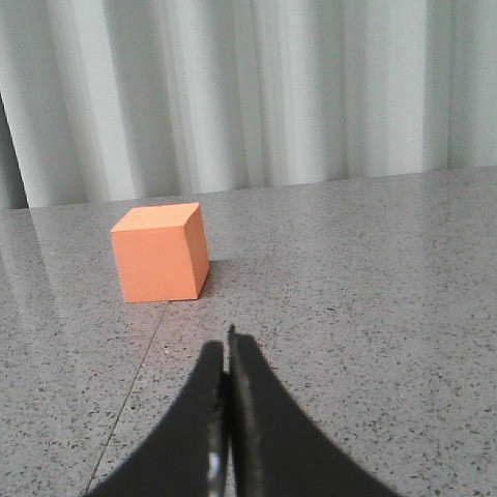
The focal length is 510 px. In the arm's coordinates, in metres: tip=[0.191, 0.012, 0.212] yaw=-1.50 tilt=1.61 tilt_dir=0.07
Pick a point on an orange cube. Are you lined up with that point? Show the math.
Orange cube: pixel (159, 253)
Where the gripper would land, going straight down: below the picture
Gap right in the picture ~ -0.061 m
Gap up in the picture ~ 0.268 m
Picture right, in the arm's axes = (cos(yaw), sin(yaw)) = (cos(-1.50), sin(-1.50)) = (0.071, -0.997)
Picture up, in the arm's axes = (-sin(yaw), cos(yaw)) = (0.997, 0.071)
Move = gap right * picture right + gap up * picture up = -0.061 * (0.071, -0.997) + 0.268 * (0.997, 0.071) = (0.263, 0.080) m
Goal = tip + move = (0.191, 0.012) + (0.263, 0.080) = (0.454, 0.092) m
Length of the move = sqrt(0.263**2 + 0.080**2) = 0.275 m
Lined up (within 0.02 m)? 0.275 >= 0.02, so no
